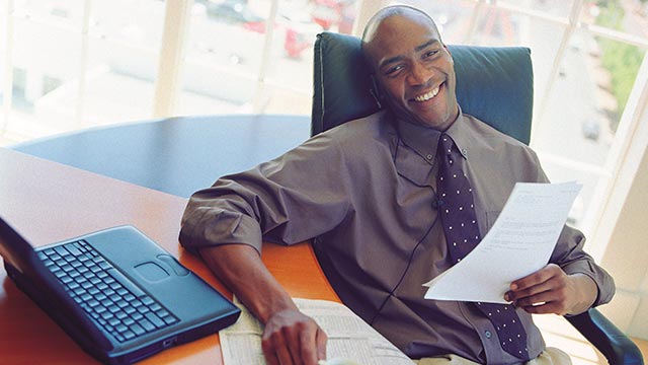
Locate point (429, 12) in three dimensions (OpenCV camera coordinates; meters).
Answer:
(0.39, -0.62, 2.63)

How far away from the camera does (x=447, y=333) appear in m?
1.41

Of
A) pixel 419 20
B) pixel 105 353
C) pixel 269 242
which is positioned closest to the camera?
pixel 105 353

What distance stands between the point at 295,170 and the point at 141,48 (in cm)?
185

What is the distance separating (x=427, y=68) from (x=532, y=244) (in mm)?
508

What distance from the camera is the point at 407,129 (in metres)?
1.54

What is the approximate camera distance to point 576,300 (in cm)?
145

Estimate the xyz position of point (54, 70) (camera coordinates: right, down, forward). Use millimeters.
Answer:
(-1198, -497, 3180)

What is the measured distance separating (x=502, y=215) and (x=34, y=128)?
2.72 metres

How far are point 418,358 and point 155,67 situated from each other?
2029mm

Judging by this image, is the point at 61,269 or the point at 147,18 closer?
the point at 61,269

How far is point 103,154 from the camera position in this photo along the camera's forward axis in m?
1.68

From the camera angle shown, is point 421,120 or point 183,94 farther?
point 183,94

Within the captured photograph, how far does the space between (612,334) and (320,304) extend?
2.26 ft

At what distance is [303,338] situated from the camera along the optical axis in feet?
3.32

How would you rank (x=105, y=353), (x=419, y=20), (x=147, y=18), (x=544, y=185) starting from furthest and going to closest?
1. (x=147, y=18)
2. (x=419, y=20)
3. (x=544, y=185)
4. (x=105, y=353)

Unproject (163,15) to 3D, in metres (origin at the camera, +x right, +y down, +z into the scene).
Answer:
(-0.64, -0.67, 2.86)

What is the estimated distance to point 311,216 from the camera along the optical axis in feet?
4.42

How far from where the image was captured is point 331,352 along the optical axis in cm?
105

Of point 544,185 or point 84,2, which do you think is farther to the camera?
point 84,2

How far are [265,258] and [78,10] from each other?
214 cm

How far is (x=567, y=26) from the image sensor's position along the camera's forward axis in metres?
2.53

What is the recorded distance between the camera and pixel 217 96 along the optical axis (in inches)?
118
